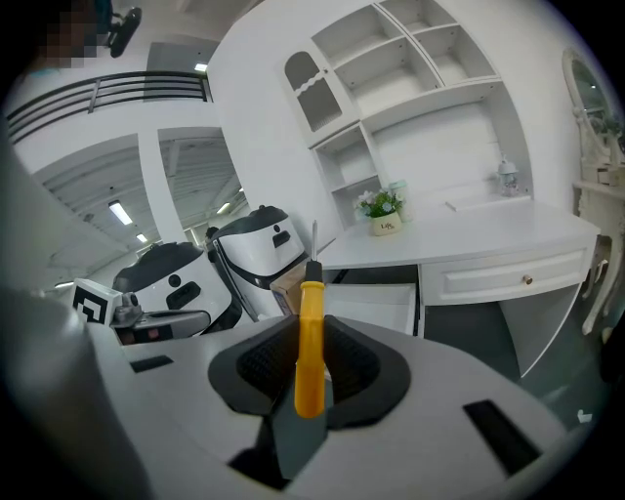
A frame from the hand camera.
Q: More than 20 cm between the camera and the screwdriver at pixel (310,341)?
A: Nope.
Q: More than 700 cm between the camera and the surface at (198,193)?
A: Nope.
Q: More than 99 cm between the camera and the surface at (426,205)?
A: Nope.
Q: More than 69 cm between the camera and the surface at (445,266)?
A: Nope.
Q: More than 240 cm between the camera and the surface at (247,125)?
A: Nope.
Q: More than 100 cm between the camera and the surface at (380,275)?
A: Nope.
